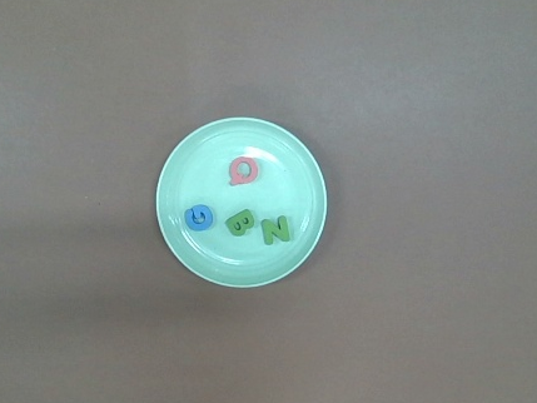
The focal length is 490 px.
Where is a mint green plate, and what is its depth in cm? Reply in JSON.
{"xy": [240, 195], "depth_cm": 58.2}
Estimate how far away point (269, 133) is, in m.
0.559
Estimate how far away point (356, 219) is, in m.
0.588
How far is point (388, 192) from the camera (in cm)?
58.1
